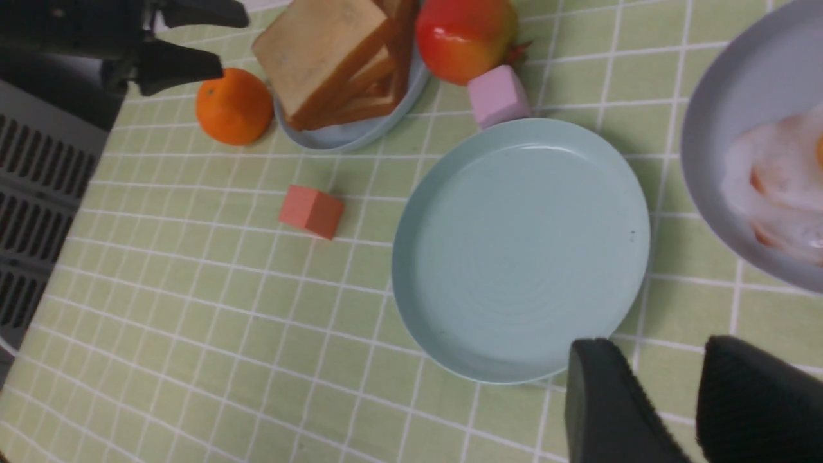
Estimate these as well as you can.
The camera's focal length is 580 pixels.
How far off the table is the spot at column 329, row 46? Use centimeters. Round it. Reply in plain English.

Relative to the table, the height of the spot at column 329, row 46 is 7 cm.

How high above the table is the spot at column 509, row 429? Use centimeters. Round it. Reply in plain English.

Relative to the table, the height of the spot at column 509, row 429 is 0 cm.

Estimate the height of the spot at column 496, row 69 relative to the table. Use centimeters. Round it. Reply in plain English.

Relative to the table, the height of the spot at column 496, row 69 is 4 cm.

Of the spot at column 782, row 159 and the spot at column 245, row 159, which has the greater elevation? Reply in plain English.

The one that's higher is the spot at column 782, row 159.

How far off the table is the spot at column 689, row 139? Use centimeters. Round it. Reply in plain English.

Relative to the table, the height of the spot at column 689, row 139 is 2 cm.

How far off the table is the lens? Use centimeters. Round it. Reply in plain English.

The camera is 36 cm above the table.

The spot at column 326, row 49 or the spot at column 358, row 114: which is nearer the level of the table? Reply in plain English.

The one that's lower is the spot at column 358, row 114.

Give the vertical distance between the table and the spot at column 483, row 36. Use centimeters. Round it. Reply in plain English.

The spot at column 483, row 36 is 6 cm above the table.

